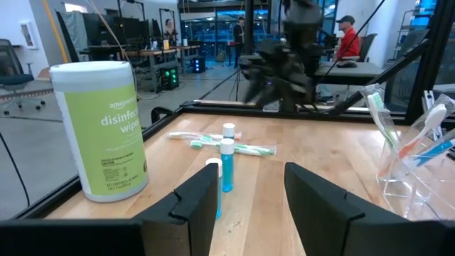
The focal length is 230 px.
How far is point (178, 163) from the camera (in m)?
0.504
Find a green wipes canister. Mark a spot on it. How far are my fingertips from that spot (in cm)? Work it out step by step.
Where the fingertips would meet: pixel (250, 170), depth ≈ 11.0 cm
Green wipes canister: pixel (94, 84), depth ≈ 31.1 cm
Ahead = object depth − fingertip depth = 31.1 − 11.0 = 20.1 cm
Right of the fingertips ≈ -19.4 cm
Down from the fingertips ≈ -8.2 cm
Distance = √(ahead² + right² + down²) = √(20.1² + (-19.4)² + (-8.2)²) = 29.1 cm
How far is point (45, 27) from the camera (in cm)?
458.3
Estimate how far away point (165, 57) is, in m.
5.246
